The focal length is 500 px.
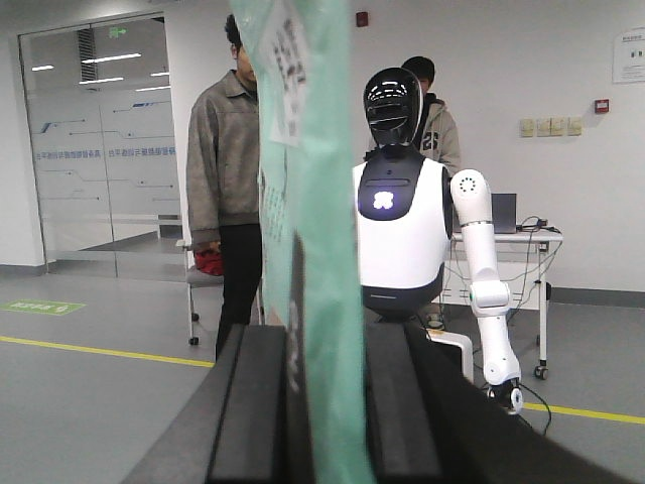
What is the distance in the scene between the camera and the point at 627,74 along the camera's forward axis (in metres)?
3.557

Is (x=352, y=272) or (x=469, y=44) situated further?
(x=469, y=44)

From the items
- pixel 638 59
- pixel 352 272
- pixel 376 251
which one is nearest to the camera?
pixel 352 272

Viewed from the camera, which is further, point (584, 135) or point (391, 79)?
point (584, 135)

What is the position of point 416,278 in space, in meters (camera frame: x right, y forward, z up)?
(0.265, 1.397, -0.149)

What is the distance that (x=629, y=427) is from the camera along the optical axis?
221.7 centimetres

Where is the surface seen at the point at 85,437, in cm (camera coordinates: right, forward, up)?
(-108.5, 229.6, -96.9)

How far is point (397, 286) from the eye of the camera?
4.600ft

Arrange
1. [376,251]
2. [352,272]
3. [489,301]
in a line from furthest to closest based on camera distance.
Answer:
[376,251], [489,301], [352,272]

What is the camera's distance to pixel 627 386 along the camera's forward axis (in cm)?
257.8

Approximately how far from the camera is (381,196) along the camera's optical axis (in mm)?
1413

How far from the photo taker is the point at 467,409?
8.2 centimetres

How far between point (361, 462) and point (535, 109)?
413.2 cm

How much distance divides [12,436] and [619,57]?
14.261ft

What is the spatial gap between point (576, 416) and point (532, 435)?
2664mm

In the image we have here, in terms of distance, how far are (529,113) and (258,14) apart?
4093 millimetres

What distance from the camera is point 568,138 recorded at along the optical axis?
12.249 ft

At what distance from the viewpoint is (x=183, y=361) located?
3.078 metres

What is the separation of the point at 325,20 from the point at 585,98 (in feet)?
13.665

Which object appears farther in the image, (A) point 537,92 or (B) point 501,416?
(A) point 537,92

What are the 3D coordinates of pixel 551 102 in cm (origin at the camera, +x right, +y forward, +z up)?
(170.9, 373.6, 92.0)

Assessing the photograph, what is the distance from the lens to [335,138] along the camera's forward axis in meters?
0.079

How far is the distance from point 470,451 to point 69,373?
342.1cm
